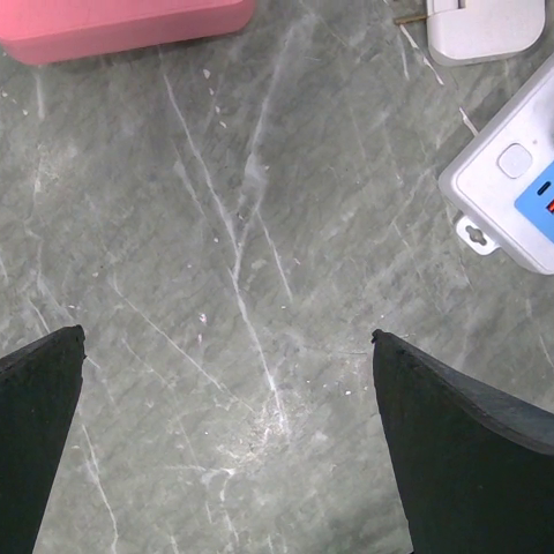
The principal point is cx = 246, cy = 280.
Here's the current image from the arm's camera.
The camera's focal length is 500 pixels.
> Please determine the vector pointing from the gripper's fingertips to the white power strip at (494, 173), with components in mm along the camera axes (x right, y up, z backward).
[134, 72, -106]
